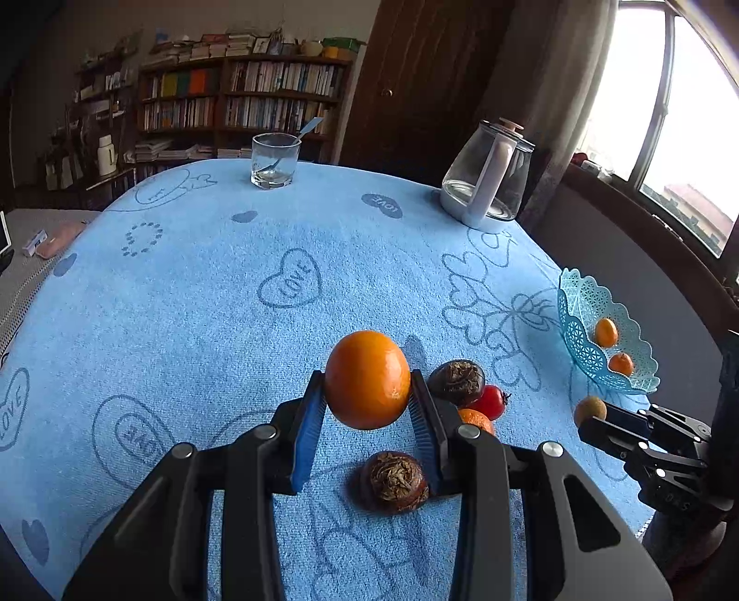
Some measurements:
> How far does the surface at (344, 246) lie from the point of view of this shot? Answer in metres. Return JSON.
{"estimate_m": 0.315}
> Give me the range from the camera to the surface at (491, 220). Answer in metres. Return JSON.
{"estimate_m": 0.452}
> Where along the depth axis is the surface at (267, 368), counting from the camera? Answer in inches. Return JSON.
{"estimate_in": 7.4}
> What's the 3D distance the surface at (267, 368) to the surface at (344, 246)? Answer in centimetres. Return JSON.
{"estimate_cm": 17.4}
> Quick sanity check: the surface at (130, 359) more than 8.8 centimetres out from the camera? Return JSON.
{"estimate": true}
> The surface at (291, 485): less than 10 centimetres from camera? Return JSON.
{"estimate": true}
